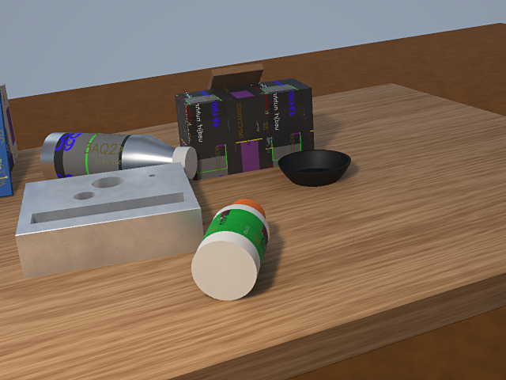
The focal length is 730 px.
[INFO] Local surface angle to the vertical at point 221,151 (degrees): 0
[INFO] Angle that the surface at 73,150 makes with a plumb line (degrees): 37
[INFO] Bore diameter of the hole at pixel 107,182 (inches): 1.1
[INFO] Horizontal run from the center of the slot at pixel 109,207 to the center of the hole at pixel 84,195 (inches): 1.6
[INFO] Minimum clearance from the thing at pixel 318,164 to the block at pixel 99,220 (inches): 3.6
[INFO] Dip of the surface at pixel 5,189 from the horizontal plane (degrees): 68
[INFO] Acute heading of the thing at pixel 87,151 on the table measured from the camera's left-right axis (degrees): 18
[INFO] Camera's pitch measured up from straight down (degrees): 69
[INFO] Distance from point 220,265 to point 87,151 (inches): 10.4
